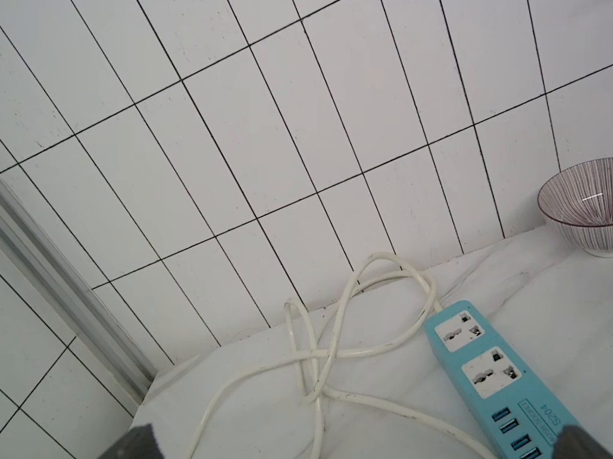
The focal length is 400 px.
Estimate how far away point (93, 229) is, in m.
0.469
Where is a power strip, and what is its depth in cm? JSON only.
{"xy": [518, 410], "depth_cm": 26.0}
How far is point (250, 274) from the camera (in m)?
0.495
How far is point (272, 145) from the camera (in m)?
0.430
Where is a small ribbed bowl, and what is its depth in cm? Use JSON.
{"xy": [605, 202], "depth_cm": 40.1}
